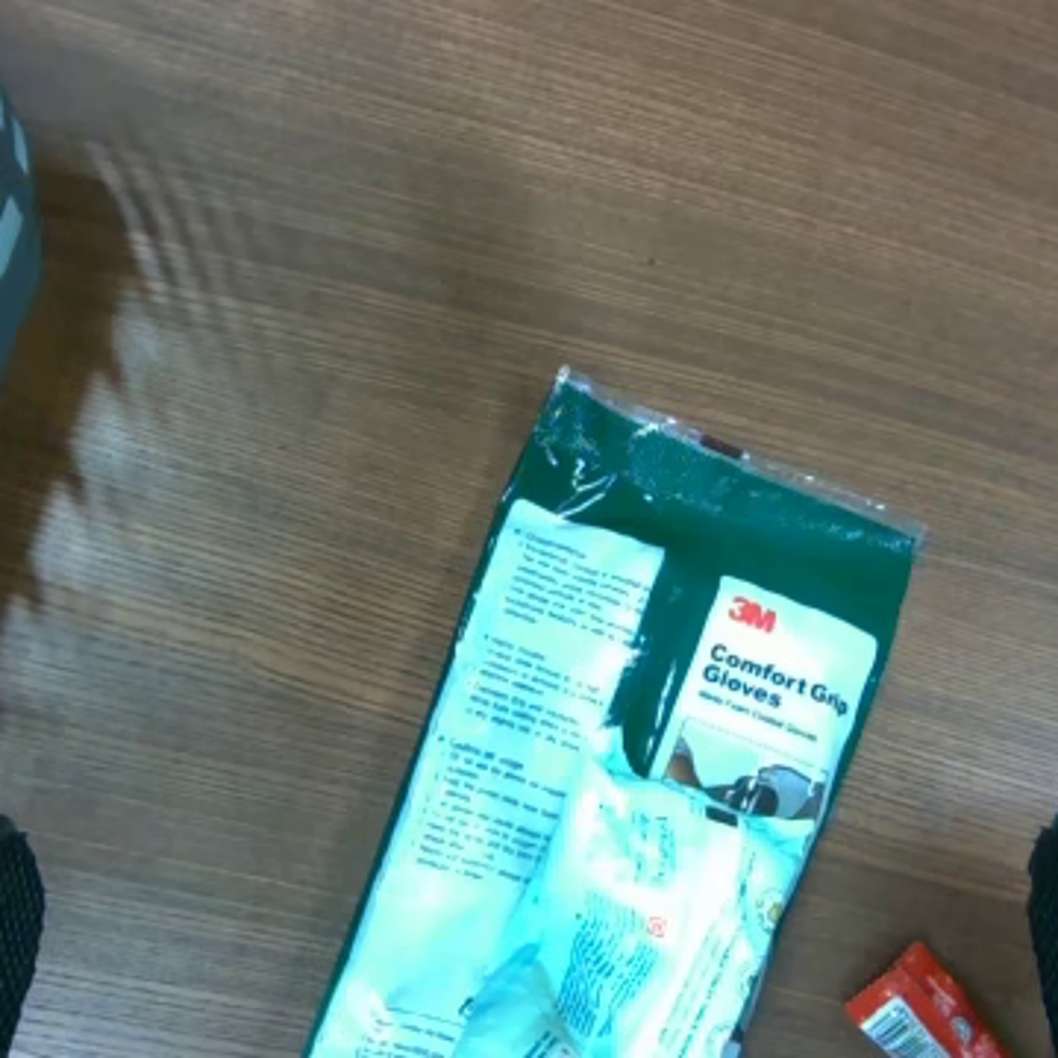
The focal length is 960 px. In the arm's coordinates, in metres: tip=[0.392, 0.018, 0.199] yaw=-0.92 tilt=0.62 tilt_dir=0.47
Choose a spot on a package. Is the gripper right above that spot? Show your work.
Package: pixel (683, 612)
Spot straight below the gripper: (452, 737)
Gap right in the image ≈ 0.072 m
Gap up in the image ≈ 0.038 m
Image right, in the arm's axes = (cos(yaw), sin(yaw)) = (cos(-0.92), sin(-0.92)) = (0.606, -0.796)
Image up, in the arm's axes = (-sin(yaw), cos(yaw)) = (0.796, 0.606)
Move = gap right × image right + gap up × image up = 0.072 × (0.606, -0.796) + 0.038 × (0.796, 0.606) = (0.074, -0.034) m
Target = tip + move = (0.392, 0.018) + (0.074, -0.034) = (0.466, -0.016) m
Length of the move = √(0.074² + (-0.034)²) = 0.081 m
Lined up (within 0.02 m)? 0.081 ≥ 0.02, so no
